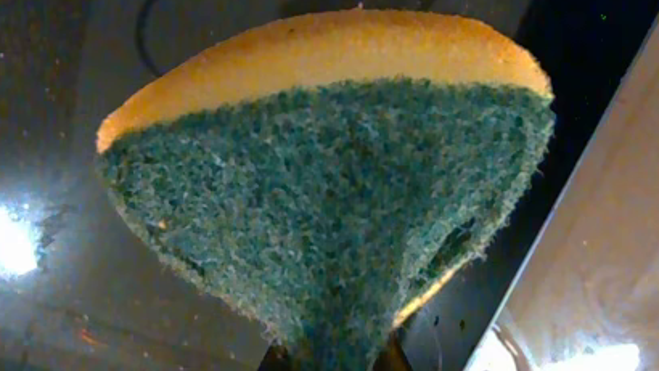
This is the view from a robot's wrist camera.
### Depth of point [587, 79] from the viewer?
10.8 centimeters

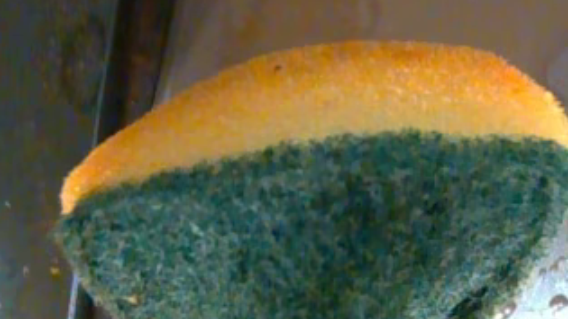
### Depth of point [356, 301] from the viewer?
6.6 centimeters

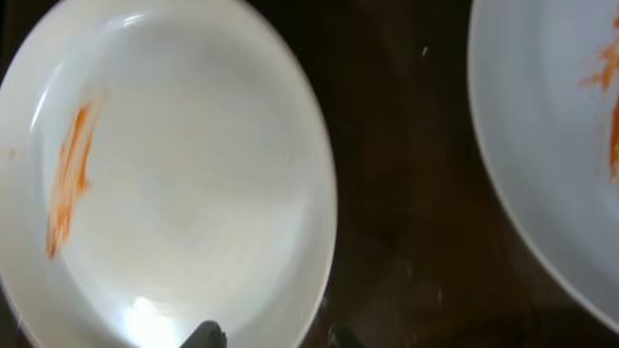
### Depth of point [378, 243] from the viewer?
16.3 centimeters

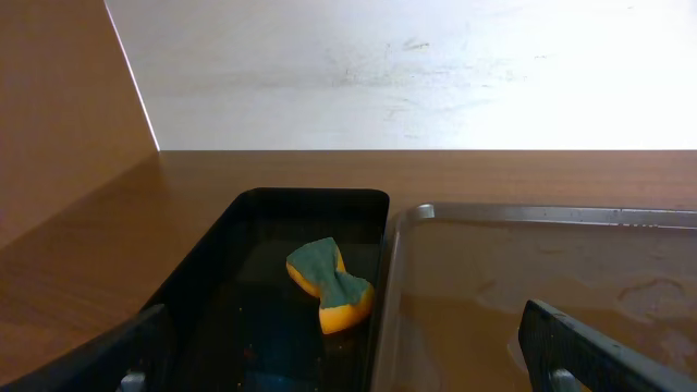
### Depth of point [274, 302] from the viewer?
33.1 centimeters

